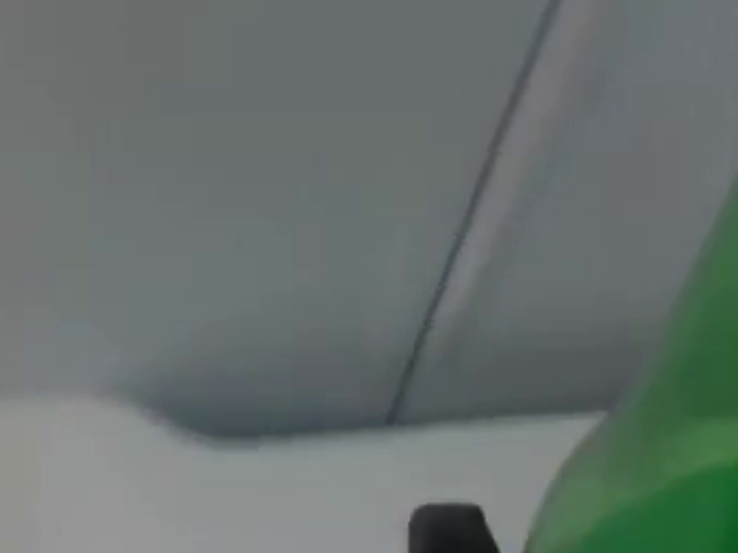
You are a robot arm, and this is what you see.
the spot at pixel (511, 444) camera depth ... 54 cm.
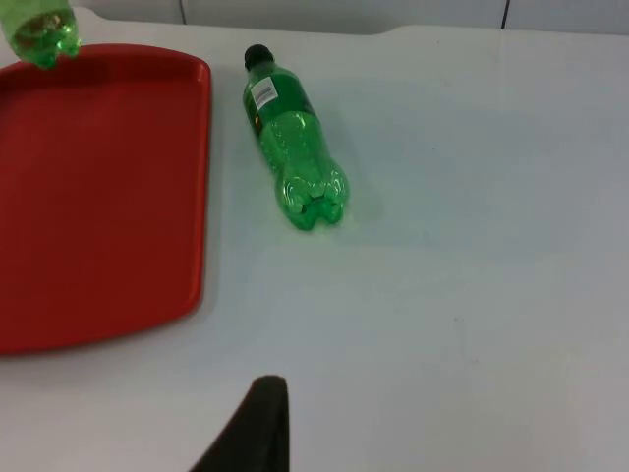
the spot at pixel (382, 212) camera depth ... 53 cm.
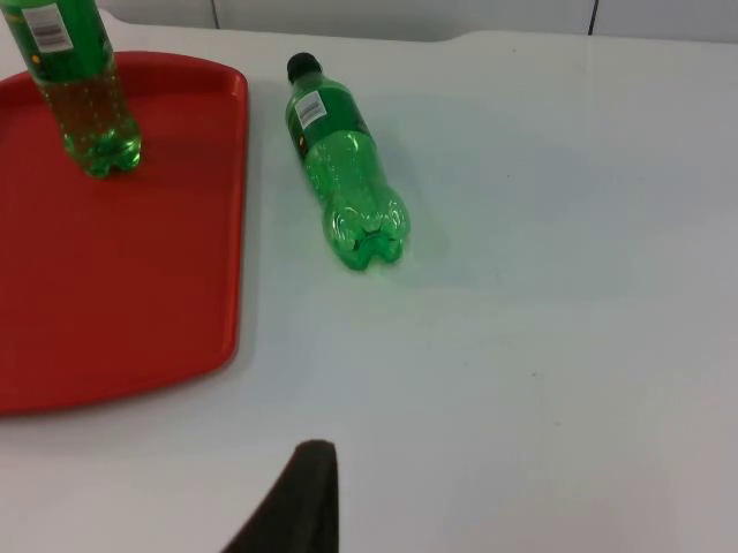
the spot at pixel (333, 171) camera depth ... 52 cm.
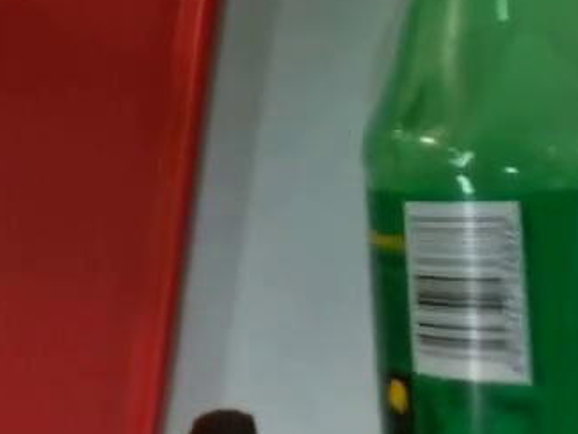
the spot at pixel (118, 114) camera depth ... 26 cm.
